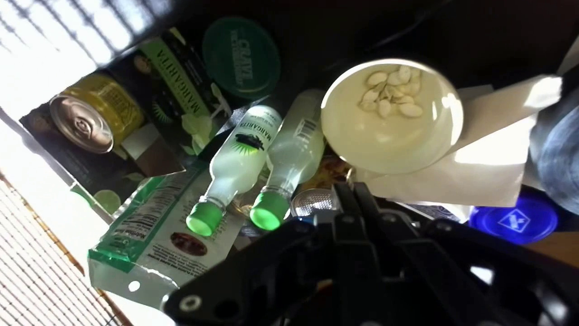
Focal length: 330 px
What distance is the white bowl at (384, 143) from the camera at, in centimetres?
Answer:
around 32.0 centimetres
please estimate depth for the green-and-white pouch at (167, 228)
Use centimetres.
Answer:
around 38.3 centimetres
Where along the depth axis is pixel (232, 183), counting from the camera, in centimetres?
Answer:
around 30.8 centimetres
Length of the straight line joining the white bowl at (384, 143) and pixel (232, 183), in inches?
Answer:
around 5.9 inches
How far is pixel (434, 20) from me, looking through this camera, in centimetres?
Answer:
around 28.2 centimetres
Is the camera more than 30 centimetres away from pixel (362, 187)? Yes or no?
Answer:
no
